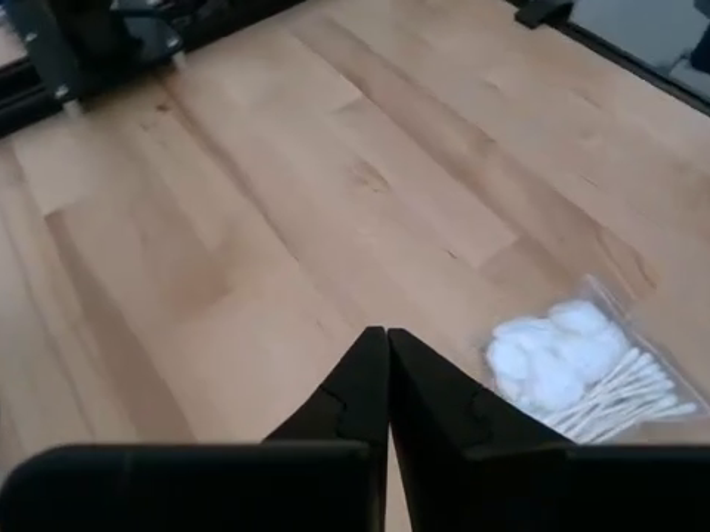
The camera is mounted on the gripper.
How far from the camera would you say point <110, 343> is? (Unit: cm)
30.5
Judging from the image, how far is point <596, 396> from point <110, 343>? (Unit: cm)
29.0
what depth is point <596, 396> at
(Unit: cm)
24.8
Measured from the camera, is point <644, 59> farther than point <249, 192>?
Yes
